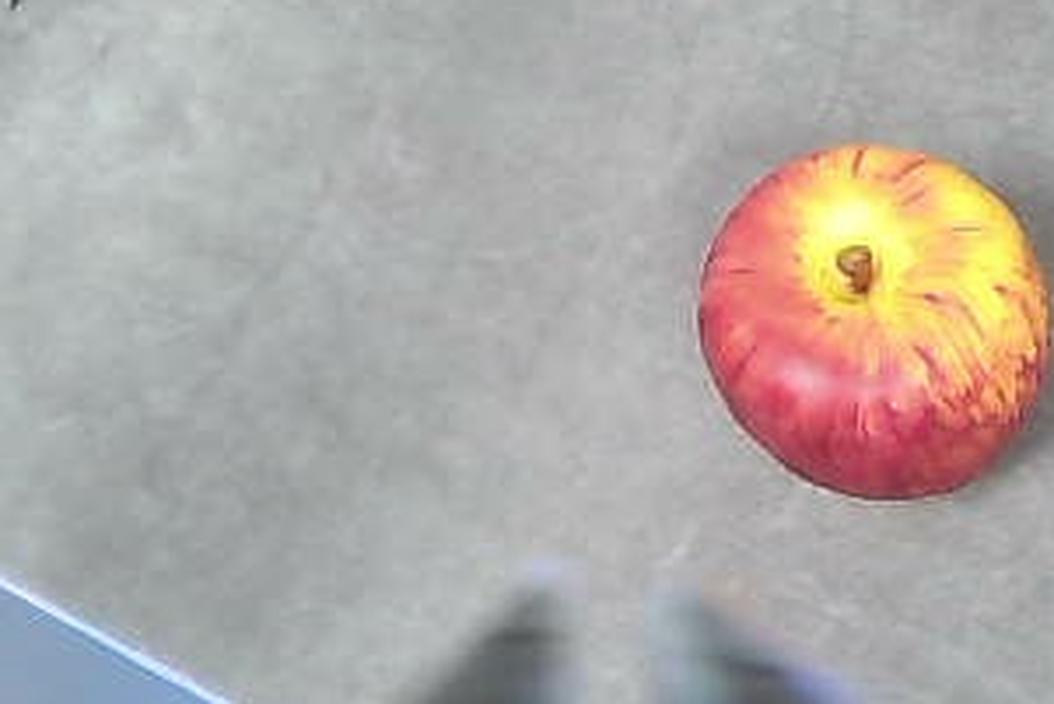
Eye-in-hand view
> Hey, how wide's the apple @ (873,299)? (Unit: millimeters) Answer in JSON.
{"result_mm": 70}
